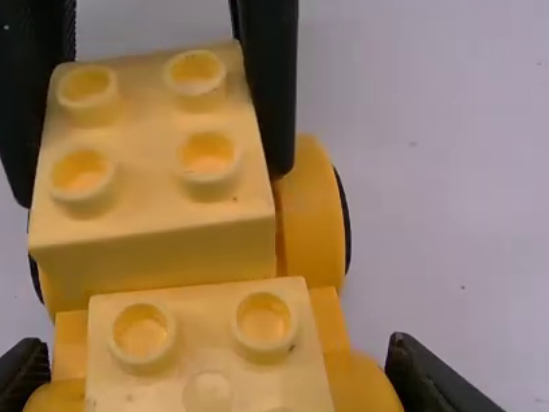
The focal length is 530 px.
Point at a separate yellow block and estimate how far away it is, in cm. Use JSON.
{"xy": [152, 196], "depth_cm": 7.6}
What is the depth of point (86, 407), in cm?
6.6
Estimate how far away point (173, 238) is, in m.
0.074
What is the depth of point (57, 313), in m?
0.088
